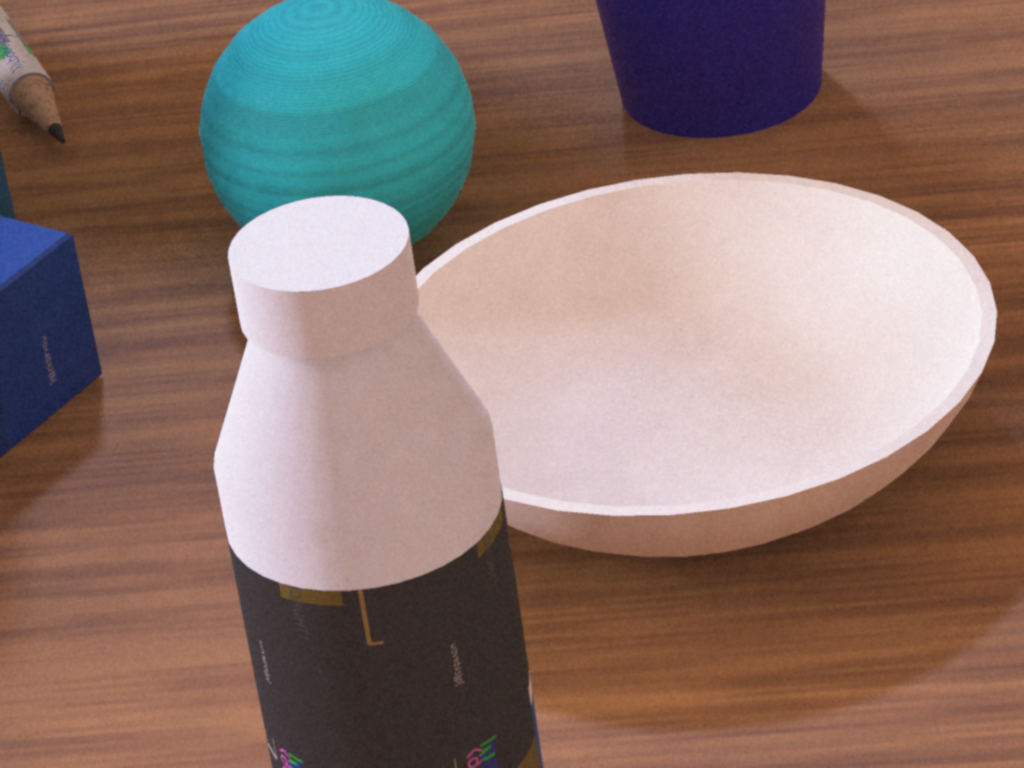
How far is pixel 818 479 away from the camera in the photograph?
739mm

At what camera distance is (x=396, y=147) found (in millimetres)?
852

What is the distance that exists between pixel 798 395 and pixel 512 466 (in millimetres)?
63

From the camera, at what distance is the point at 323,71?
2.788 ft

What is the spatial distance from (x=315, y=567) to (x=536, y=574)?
13.9cm

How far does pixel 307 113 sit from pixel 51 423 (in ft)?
0.289

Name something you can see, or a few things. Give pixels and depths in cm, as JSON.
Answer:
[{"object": "bowl", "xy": [708, 355], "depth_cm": 83.2}, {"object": "ball", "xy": [338, 112], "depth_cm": 84.8}]

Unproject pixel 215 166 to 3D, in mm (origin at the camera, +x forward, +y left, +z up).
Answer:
(866, 66, 49)

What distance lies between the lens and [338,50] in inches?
33.54

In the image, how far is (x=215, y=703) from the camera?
29.75 inches

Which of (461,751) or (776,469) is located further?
(776,469)

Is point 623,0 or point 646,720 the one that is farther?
point 623,0

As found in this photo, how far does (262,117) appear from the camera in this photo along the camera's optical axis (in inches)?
33.54

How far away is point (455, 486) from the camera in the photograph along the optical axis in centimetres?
64.4

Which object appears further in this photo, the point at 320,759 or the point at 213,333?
the point at 213,333

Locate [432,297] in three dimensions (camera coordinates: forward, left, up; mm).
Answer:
(818, 17, 18)

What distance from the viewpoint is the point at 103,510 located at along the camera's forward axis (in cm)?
81.7

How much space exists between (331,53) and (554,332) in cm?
8.1
